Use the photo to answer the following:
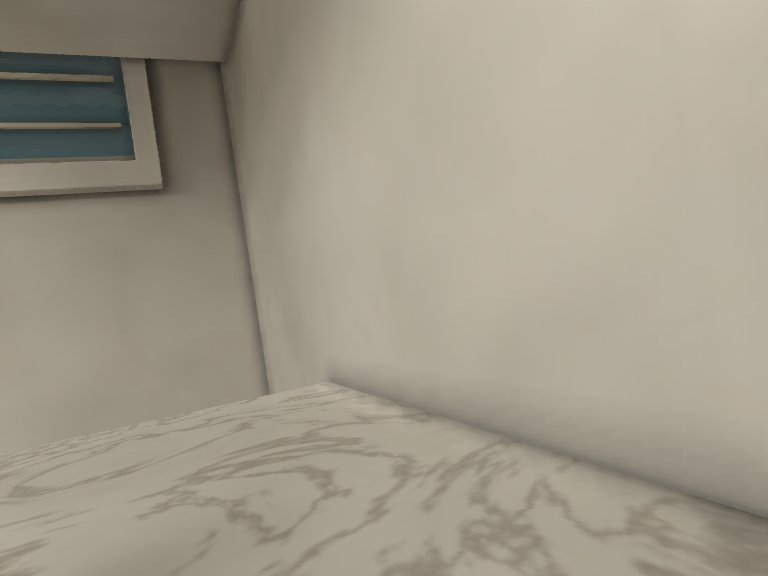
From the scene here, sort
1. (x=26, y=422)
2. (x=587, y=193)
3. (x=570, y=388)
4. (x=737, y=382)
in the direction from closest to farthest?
(x=737, y=382) < (x=587, y=193) < (x=570, y=388) < (x=26, y=422)

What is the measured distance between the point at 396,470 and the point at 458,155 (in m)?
0.239

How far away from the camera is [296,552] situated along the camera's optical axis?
0.838 feet

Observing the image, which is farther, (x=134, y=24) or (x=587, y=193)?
(x=134, y=24)

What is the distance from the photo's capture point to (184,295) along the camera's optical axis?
4.055 ft

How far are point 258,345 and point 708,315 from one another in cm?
117.2

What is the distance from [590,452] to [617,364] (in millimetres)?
64

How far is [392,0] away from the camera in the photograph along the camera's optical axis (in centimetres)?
45.6

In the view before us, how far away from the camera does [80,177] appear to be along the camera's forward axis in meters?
1.122

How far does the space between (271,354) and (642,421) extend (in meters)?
1.024

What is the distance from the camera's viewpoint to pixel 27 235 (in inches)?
43.95

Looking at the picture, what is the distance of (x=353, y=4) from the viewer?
53.1cm

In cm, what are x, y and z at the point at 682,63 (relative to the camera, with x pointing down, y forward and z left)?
(-10.1, 22.7, -13.4)

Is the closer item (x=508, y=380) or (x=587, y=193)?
(x=587, y=193)

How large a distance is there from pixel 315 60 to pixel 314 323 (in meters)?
0.395

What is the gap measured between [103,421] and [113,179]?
54.9 centimetres

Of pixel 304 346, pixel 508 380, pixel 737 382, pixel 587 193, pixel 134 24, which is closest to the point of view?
pixel 737 382

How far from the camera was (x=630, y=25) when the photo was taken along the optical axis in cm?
24.8

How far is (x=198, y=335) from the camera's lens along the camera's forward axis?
1242mm

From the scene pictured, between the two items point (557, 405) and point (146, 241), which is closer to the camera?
point (557, 405)

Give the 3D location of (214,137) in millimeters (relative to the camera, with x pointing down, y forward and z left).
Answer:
(-384, 1293, 433)

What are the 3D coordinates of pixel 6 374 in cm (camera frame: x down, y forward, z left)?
(18.5, 108.2, 80.7)

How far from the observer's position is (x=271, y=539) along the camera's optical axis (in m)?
0.274
